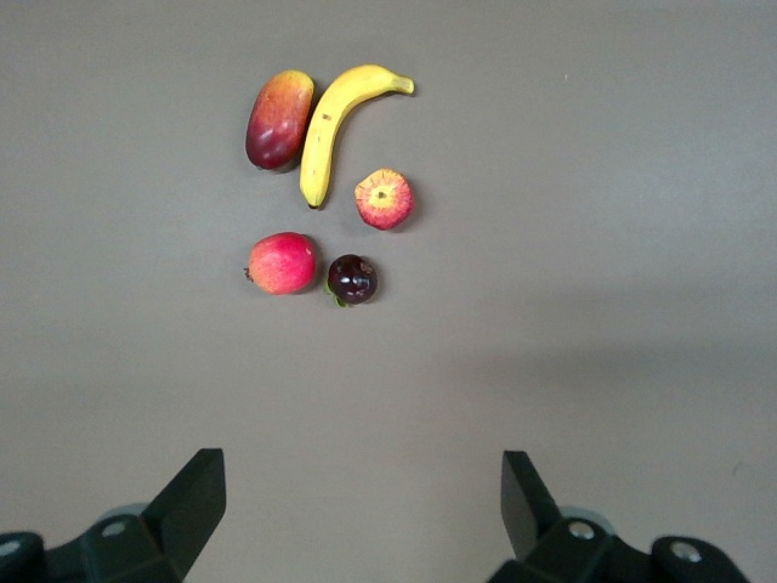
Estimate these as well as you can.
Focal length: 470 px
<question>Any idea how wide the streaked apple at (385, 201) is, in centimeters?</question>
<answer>Roughly 6.6 cm.</answer>
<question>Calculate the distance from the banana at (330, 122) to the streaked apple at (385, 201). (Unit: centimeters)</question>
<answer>Just about 11.8 cm.</answer>
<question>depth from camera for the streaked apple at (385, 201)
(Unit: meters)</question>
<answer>Close to 0.530 m.</answer>
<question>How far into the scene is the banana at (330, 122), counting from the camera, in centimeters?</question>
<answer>About 55.0 cm from the camera.</answer>
